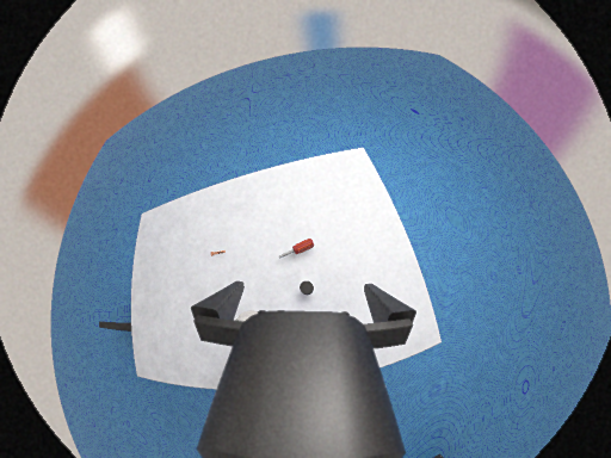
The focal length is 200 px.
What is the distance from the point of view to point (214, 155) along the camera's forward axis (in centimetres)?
169.4

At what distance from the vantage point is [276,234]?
531 mm

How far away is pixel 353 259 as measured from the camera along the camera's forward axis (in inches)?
18.76

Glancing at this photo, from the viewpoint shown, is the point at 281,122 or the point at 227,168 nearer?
the point at 227,168

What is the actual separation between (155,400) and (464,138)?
357.6 centimetres

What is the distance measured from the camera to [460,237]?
1.077m

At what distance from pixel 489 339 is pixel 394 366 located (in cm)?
70.2

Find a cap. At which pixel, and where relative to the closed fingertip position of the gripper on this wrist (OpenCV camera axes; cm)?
(306,288), offset (0.2, 9.4, 31.1)

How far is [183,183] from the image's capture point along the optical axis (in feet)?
5.246

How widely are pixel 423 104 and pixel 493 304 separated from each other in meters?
2.172

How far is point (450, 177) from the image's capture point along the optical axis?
129.0 centimetres

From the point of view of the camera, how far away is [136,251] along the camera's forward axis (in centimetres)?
57.2

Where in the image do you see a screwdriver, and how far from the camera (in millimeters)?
(300, 247), 482 millimeters

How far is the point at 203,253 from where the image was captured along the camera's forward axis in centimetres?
53.3

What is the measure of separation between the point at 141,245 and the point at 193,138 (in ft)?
6.068

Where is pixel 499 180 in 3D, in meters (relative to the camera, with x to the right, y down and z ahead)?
(1.815, -0.452, 1.221)

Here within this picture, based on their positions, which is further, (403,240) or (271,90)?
(271,90)

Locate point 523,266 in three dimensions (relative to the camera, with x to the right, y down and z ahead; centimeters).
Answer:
(169.4, 29.2, 88.0)

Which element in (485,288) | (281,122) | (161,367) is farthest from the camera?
(281,122)
